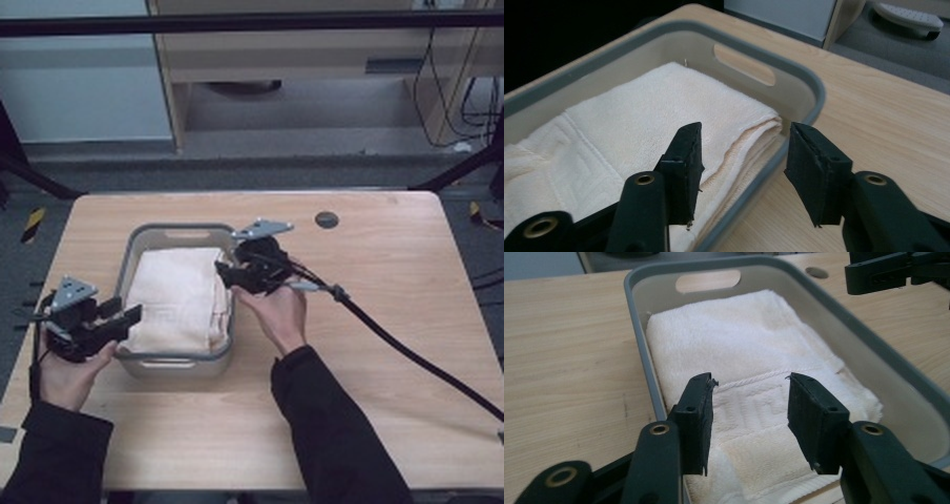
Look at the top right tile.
What's the distance to the bin wall at (800, 94) from the camera position?
1) 90.9 centimeters 2) 9.4 centimeters 3) 20.0 centimeters 4) 42.6 centimeters

3

For this image, determine the depth of the bare table at (893, 121).
1) 12.3 centimeters 2) 118.6 centimeters 3) 26.2 centimeters 4) 55.7 centimeters

3

Compare the depth of the spot at (759, 180) and the spot at (659, 175); which is closer to the camera?
1) the spot at (659, 175) 2) the spot at (759, 180)

1

I'd like the distance from the camera to the spot at (898, 172).
1) 31.8 centimeters 2) 15.4 centimeters 3) 22.1 centimeters 4) 45.6 centimeters

3

Does the spot at (886, 184) lie beyond 5 centimeters of the camera?
1) Yes 2) No

1

